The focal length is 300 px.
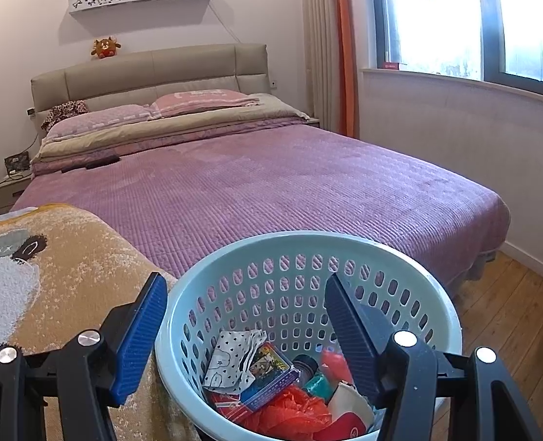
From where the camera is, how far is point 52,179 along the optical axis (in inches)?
45.98

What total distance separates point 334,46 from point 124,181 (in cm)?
190.9

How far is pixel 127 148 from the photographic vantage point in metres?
1.443

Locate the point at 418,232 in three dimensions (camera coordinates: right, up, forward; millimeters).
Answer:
(368, -33, 690)

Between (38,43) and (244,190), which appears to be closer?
(244,190)

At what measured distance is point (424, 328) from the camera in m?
0.259

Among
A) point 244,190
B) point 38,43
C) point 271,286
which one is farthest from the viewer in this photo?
point 38,43

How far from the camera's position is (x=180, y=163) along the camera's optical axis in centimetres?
123.0

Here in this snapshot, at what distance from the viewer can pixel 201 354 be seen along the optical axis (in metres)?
0.289

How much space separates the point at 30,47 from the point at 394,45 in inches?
110.53

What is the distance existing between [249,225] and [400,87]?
1.712 meters

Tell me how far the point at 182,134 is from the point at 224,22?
1287 millimetres

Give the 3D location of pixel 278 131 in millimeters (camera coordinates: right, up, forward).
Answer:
(47, 528, 1737)

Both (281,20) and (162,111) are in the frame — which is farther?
(281,20)

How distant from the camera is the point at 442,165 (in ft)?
5.531

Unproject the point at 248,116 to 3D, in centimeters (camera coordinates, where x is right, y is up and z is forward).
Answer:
(-13.5, 64.0, 176.4)

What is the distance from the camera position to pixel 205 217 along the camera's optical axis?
2.569ft

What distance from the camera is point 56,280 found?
242 mm

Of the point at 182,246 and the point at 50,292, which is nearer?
the point at 50,292

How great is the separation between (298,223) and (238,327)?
420mm

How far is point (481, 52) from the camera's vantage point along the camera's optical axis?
1.236 meters

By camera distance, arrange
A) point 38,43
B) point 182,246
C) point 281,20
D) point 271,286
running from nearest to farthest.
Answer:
point 271,286
point 182,246
point 38,43
point 281,20

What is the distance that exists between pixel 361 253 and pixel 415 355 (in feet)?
0.919
